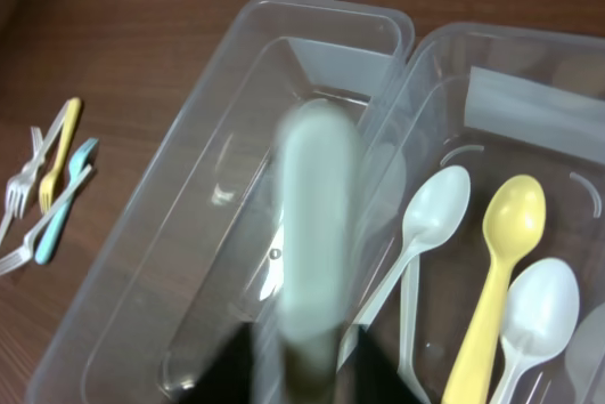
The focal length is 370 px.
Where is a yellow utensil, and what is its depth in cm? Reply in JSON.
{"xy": [47, 188], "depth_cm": 44.4}
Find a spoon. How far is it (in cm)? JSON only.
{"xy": [542, 298], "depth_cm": 20.7}
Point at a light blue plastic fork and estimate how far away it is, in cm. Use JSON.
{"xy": [80, 159], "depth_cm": 43.9}
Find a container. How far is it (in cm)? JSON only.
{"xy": [507, 102], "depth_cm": 21.5}
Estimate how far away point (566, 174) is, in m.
0.237
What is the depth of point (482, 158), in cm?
26.1
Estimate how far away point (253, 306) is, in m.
0.297
